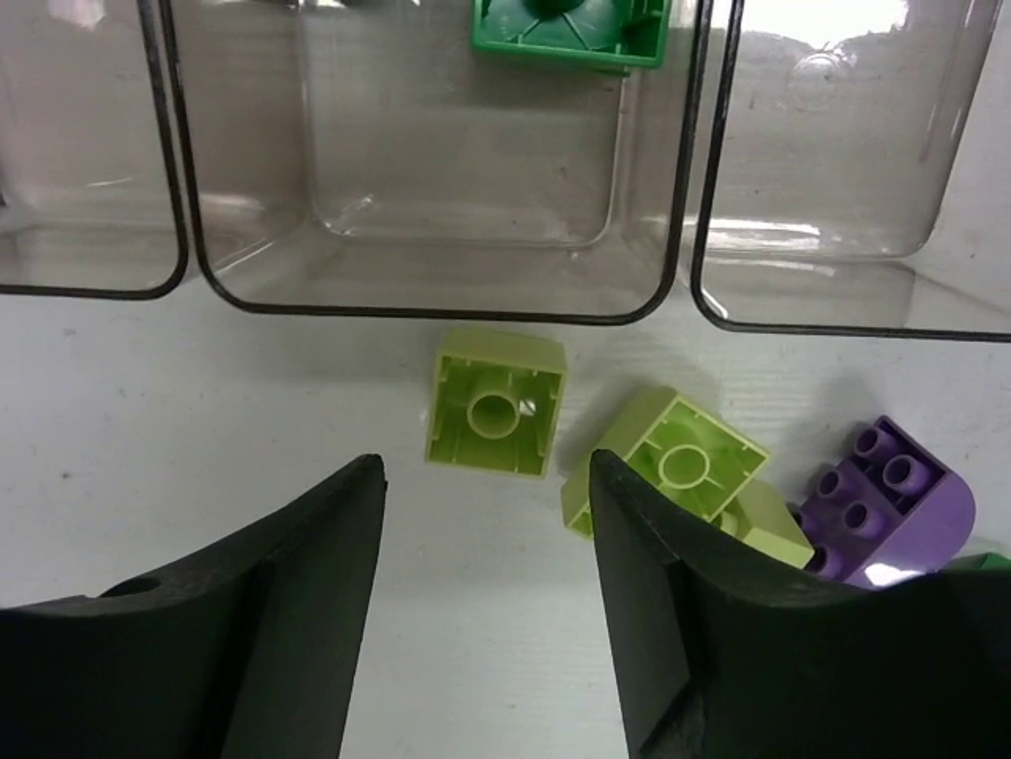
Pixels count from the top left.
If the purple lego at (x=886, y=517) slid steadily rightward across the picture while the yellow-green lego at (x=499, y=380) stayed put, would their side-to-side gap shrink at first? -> No.
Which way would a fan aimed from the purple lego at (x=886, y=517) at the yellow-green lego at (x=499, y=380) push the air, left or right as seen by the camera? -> Left.
